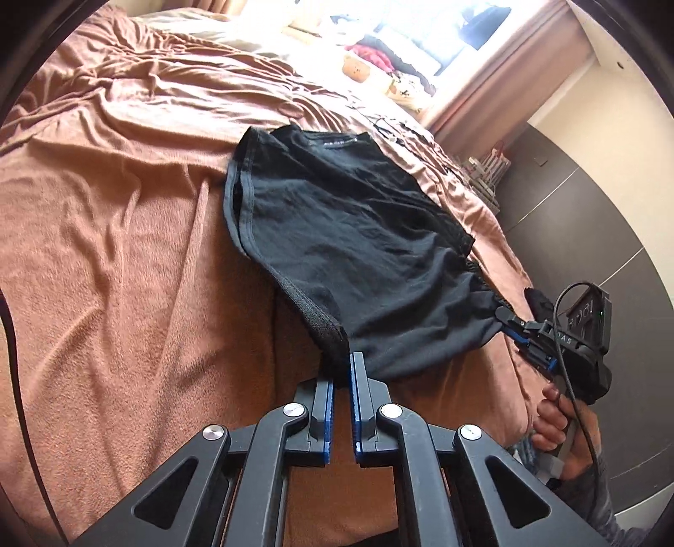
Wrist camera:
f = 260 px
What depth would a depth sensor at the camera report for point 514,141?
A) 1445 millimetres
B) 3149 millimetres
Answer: A) 1445 millimetres
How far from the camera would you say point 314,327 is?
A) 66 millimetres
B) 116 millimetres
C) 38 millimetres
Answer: B) 116 millimetres
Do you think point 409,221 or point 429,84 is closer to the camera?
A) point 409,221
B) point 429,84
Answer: A) point 409,221
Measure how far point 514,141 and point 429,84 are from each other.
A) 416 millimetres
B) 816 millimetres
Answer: B) 816 millimetres
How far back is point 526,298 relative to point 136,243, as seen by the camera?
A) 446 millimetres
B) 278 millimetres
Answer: A) 446 millimetres
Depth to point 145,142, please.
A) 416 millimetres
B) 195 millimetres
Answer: B) 195 millimetres
